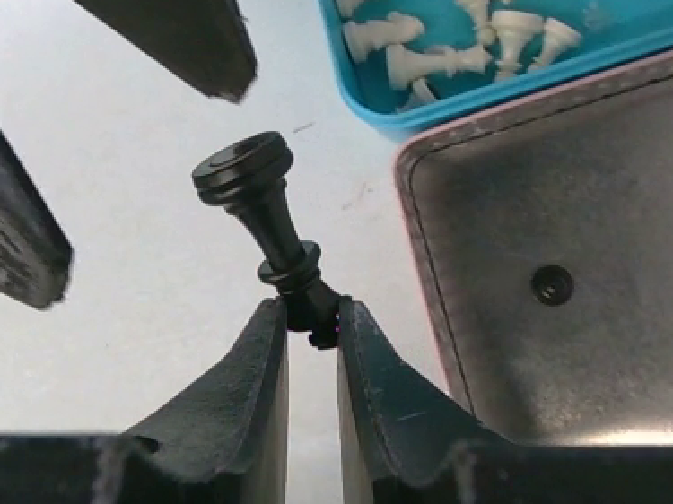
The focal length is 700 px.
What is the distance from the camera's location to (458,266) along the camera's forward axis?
0.942 feet

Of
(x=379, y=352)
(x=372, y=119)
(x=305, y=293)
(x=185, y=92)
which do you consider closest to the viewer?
(x=379, y=352)

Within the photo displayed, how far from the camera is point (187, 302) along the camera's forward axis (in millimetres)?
323

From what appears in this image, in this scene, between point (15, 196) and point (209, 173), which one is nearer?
point (15, 196)

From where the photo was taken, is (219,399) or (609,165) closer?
(219,399)

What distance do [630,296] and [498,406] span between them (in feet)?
0.22

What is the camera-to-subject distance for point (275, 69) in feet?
1.02

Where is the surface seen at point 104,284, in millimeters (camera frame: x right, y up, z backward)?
(-111, -15, -335)

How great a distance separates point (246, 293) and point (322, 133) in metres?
0.08

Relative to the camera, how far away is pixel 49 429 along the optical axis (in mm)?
344

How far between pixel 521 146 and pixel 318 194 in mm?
87

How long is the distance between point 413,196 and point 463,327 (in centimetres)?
5.7

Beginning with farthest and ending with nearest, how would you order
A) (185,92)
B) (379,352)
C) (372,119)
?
(185,92)
(372,119)
(379,352)

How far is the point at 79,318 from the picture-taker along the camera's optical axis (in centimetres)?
33.9

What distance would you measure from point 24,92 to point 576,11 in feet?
0.86

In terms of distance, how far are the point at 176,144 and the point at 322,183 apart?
2.89 inches

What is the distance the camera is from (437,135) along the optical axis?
0.26 m

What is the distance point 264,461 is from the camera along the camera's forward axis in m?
0.07

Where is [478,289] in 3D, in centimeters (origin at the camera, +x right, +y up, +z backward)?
(5.7, -1.5, -28.5)

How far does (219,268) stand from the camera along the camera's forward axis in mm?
319

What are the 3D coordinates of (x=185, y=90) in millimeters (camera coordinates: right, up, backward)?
(-70, 75, -323)

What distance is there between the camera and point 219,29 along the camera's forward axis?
14.7 centimetres

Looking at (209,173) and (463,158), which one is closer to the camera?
(209,173)
